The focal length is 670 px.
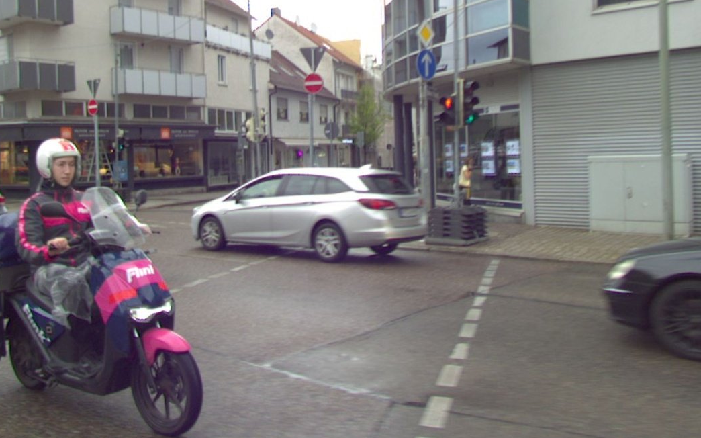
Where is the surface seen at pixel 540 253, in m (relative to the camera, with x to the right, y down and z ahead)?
(3.25, 0.56, 12.10)

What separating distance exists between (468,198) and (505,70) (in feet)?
11.8

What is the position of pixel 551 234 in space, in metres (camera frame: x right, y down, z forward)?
(4.02, 0.28, 14.08)

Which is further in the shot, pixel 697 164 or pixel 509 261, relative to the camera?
pixel 697 164

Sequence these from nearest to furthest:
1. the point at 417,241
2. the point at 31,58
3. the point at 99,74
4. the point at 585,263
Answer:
the point at 417,241, the point at 585,263, the point at 31,58, the point at 99,74

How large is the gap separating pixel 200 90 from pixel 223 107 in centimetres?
353

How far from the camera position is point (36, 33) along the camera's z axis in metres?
26.6

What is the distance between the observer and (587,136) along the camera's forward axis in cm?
1423

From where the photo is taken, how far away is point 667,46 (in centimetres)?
1309

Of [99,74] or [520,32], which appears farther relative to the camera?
[99,74]

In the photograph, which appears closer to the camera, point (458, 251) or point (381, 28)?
point (458, 251)

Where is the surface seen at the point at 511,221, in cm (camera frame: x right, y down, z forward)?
(358, 2, 1557)

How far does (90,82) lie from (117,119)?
3740 millimetres

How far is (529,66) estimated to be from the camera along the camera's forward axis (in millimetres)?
14489

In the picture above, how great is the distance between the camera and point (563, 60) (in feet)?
46.5

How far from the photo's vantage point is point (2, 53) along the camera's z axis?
91.8ft

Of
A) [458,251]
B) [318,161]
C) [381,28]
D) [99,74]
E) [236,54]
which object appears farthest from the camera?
[318,161]

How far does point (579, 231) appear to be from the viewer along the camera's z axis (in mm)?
14461

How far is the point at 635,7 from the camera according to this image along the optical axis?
1328 cm

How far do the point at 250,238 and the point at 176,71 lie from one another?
2431 centimetres

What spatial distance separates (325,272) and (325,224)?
2.77 feet

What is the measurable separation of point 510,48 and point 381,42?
909 centimetres

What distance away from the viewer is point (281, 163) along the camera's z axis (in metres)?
49.1
